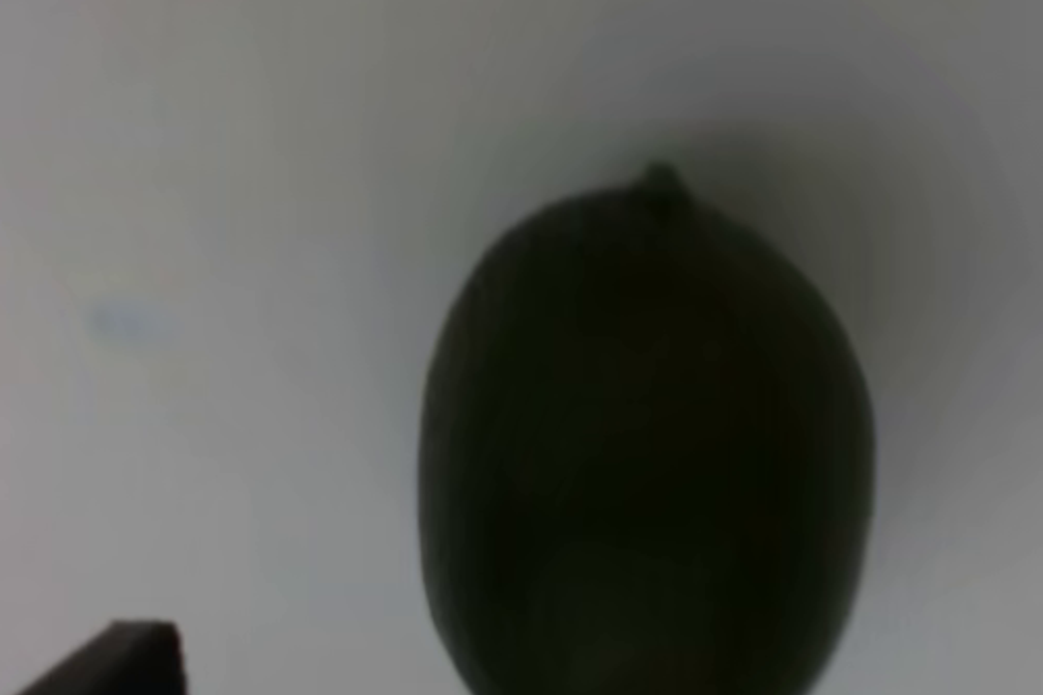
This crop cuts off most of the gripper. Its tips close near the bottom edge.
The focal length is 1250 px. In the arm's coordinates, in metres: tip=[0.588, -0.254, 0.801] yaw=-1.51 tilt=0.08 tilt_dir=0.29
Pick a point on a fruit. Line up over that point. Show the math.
Fruit: pixel (645, 498)
Where the gripper would land: (621, 556)
Offset right in the picture ≈ 0.003 m
Offset up in the picture ≈ 0.006 m
Picture right, in the arm's axes = (cos(yaw), sin(yaw)) = (cos(-1.51), sin(-1.51)) = (0.061, -0.998)
Picture up, in the arm's axes = (-sin(yaw), cos(yaw)) = (0.998, 0.061)
Move = offset right × picture right + offset up × picture up = 0.003 × (0.061, -0.998) + 0.006 × (0.998, 0.061) = (0.006, -0.003) m
Target = tip + move = (0.588, -0.254) + (0.006, -0.003) = (0.594, -0.257) m
Distance to move = √(0.006² + (-0.003)²) = 0.007 m
Lined up before moving (within 0.02 m)? 0.007 < 0.02, so yes
